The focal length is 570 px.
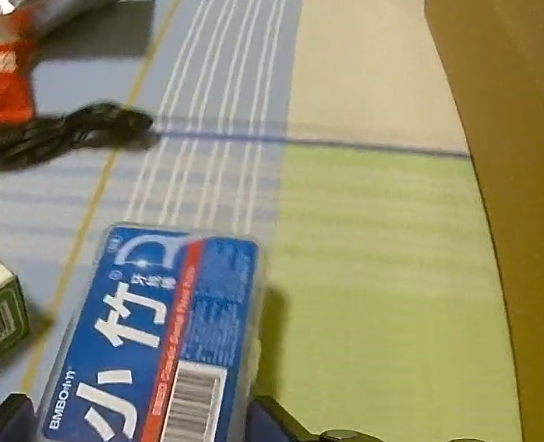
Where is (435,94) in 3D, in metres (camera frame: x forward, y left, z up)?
(0.287, -0.085, 0.064)

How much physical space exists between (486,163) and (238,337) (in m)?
0.145

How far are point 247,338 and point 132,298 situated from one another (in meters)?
0.031

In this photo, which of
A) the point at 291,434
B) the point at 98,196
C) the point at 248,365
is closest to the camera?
the point at 291,434

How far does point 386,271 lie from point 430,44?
163 millimetres

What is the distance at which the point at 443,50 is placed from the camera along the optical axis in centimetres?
29.9

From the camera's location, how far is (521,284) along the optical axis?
7.43 inches

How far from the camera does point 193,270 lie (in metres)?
0.154

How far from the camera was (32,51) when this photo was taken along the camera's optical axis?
30.1 cm

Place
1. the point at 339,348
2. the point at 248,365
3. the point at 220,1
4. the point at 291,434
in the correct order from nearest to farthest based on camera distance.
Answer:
1. the point at 291,434
2. the point at 248,365
3. the point at 339,348
4. the point at 220,1

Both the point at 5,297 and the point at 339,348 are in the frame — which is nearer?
the point at 5,297

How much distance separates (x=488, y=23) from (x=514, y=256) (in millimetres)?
93

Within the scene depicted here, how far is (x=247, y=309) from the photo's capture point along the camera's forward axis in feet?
0.484

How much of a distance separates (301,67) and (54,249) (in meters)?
0.157

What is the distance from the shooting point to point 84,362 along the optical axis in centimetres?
13.1

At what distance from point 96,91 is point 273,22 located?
11.2 centimetres

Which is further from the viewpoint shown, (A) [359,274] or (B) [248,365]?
(A) [359,274]

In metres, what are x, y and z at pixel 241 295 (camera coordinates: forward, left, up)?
(0.150, 0.008, -0.019)

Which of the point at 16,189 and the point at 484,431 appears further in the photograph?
the point at 16,189

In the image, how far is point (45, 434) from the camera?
0.118m

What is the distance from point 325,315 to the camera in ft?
0.665

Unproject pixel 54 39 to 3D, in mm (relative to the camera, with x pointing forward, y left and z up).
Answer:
(318, 124, 110)

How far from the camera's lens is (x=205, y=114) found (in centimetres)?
27.1
